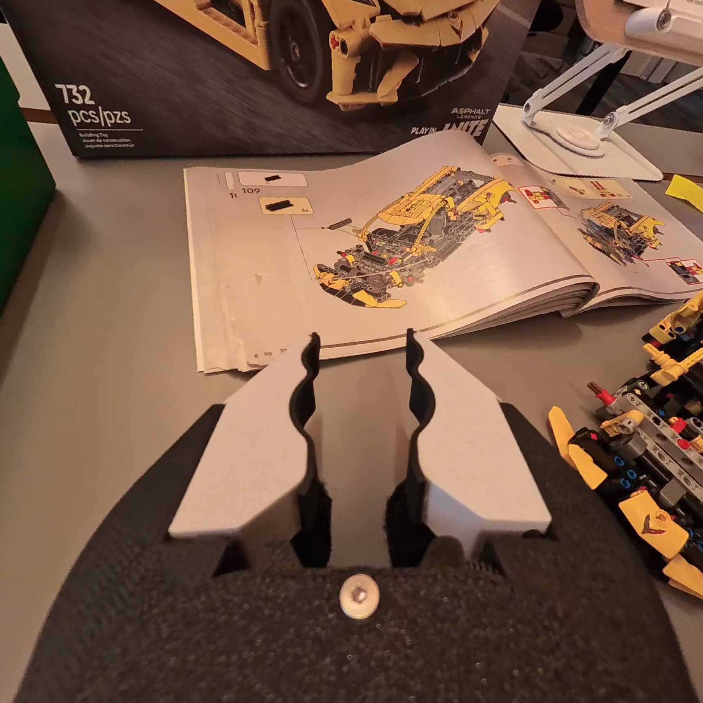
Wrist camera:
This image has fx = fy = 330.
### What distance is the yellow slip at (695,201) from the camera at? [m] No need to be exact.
~0.42m.

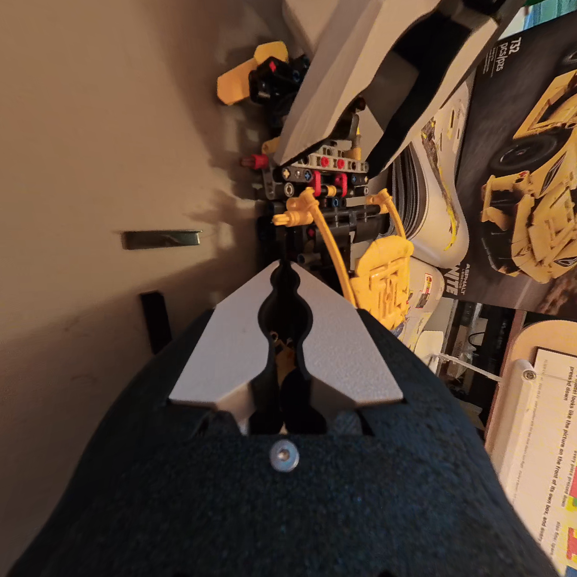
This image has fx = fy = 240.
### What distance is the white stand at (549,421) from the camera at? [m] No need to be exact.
~0.29m.

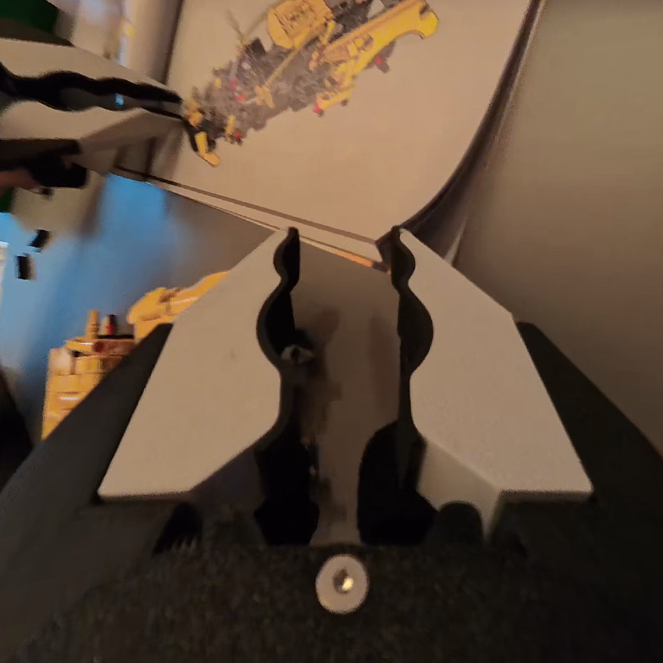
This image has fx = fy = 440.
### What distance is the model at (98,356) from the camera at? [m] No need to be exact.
~0.21m.

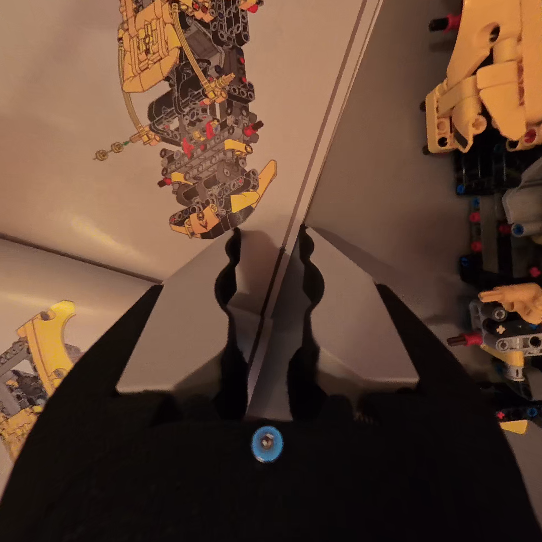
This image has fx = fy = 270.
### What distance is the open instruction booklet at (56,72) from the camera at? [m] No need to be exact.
~0.14m.

